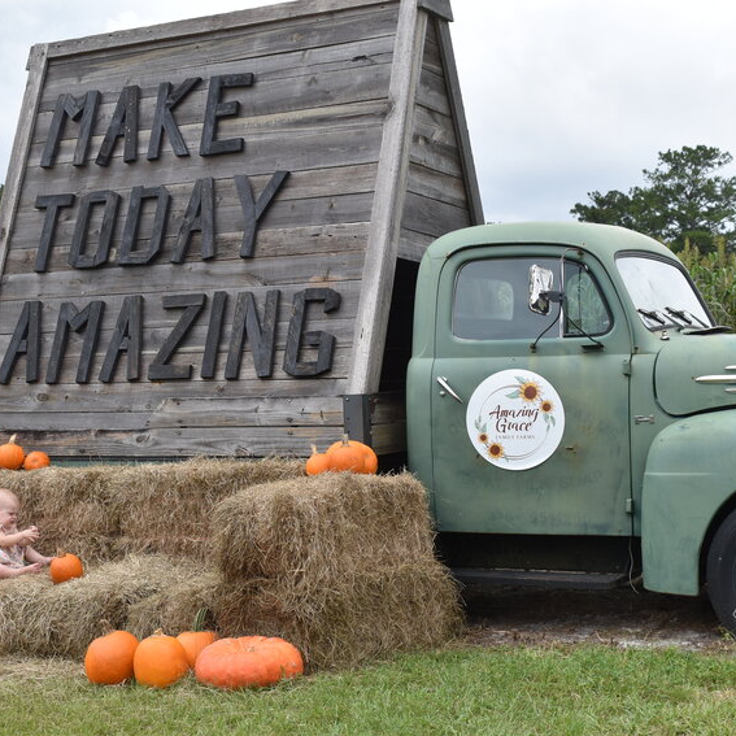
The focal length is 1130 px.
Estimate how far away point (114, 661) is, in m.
5.254
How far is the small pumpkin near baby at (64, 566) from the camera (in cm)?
637.9
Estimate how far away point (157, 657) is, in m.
5.191
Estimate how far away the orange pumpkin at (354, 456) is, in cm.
640.6
